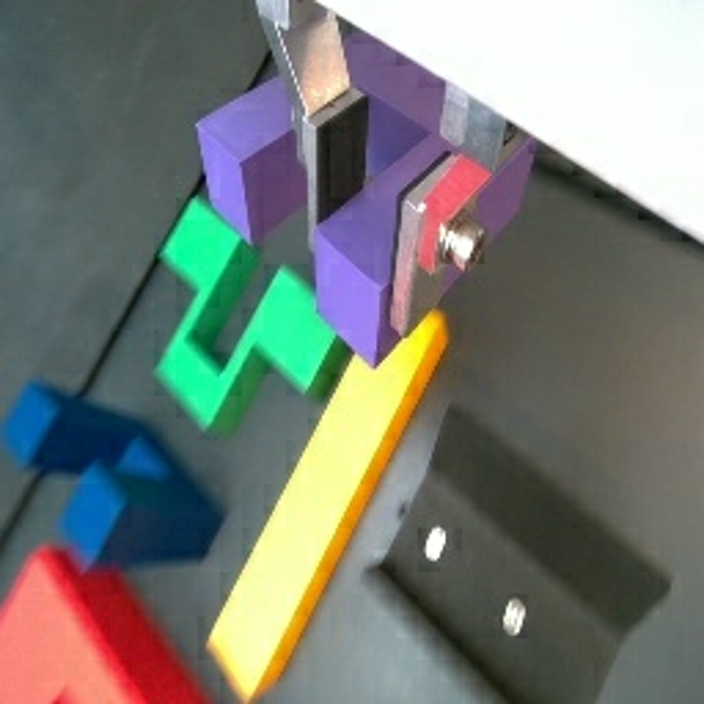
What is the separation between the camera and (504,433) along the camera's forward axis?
269mm

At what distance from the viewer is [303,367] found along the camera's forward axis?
286 millimetres

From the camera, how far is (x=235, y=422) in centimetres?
32.0

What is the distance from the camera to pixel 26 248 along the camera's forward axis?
1.112ft

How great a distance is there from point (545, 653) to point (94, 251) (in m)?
0.391

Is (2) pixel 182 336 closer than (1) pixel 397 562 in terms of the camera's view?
No

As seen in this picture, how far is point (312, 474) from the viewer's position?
261 mm

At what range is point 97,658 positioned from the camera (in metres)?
0.256

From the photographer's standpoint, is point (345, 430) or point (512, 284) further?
point (512, 284)

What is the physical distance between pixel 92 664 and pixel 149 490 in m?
0.087

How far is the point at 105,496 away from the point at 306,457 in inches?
4.33

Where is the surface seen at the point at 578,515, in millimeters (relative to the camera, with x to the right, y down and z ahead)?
(118, 61, 215)

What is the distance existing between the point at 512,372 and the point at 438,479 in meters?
0.071

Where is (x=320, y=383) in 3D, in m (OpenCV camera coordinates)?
(-0.016, 0.015, 0.294)

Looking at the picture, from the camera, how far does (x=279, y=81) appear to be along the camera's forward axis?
8.09 inches

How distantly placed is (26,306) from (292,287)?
22.6cm

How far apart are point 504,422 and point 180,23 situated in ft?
1.152

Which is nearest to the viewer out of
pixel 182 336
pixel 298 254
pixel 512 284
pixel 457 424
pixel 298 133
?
pixel 298 133

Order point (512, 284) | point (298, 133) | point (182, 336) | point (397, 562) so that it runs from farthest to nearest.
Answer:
point (182, 336) → point (512, 284) → point (397, 562) → point (298, 133)

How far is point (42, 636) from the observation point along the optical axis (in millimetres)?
271

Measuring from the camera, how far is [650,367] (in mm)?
254

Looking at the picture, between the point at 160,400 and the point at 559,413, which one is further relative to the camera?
the point at 160,400

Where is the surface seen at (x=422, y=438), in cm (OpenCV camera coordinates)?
(5.2, 4.1, 28.3)
